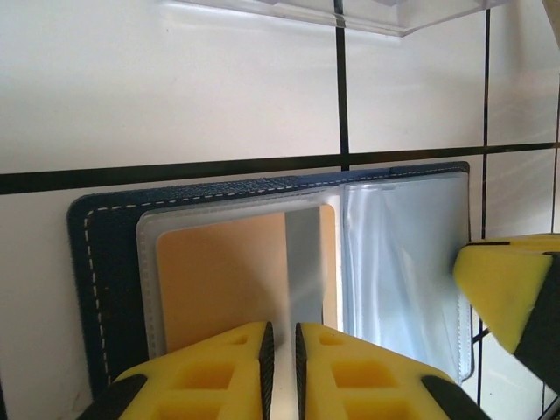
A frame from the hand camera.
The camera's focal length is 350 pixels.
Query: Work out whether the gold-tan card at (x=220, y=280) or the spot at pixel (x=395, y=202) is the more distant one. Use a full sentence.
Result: Of the gold-tan card at (x=220, y=280) and the spot at pixel (x=395, y=202), the more distant from the viewpoint is the spot at pixel (x=395, y=202).
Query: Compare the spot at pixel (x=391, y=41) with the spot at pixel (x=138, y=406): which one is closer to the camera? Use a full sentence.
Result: Of the spot at pixel (x=138, y=406) and the spot at pixel (x=391, y=41), the one nearer the lens is the spot at pixel (x=138, y=406).
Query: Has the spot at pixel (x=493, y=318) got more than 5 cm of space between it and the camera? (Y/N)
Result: Y
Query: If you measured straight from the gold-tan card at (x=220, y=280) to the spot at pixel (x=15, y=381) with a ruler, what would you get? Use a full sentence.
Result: The straight-line distance between the gold-tan card at (x=220, y=280) and the spot at pixel (x=15, y=381) is 4.6 cm.
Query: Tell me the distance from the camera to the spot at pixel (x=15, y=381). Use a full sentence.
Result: The camera is separated from the spot at pixel (x=15, y=381) by 7.0 cm.
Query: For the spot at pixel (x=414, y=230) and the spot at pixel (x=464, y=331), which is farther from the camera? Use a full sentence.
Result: Between the spot at pixel (x=414, y=230) and the spot at pixel (x=464, y=331), the one lying at greater depth is the spot at pixel (x=464, y=331).
